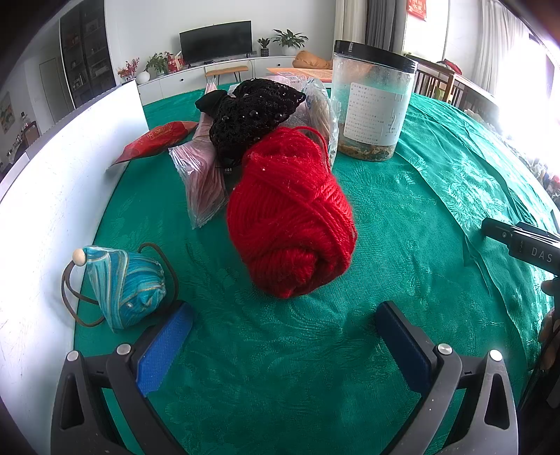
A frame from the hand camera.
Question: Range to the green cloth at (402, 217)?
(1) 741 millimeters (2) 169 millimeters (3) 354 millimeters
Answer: 2

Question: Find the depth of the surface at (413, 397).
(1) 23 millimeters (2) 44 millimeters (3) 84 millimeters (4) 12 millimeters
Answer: 3

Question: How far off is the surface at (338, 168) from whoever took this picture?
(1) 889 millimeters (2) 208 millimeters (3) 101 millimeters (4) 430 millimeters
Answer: 2

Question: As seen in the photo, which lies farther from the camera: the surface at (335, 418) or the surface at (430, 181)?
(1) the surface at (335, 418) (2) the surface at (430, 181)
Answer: 2

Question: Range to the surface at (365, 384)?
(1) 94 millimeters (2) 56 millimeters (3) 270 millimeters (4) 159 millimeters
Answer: 1

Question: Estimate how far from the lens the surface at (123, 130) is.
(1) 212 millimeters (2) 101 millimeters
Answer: 1

